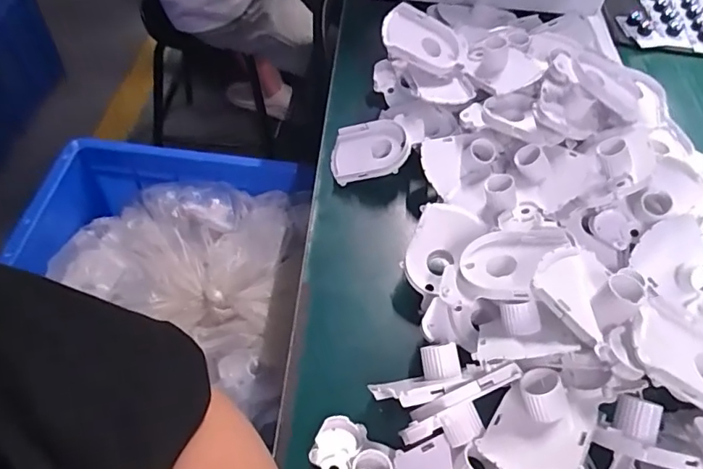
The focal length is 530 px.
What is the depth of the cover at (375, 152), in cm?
55.1
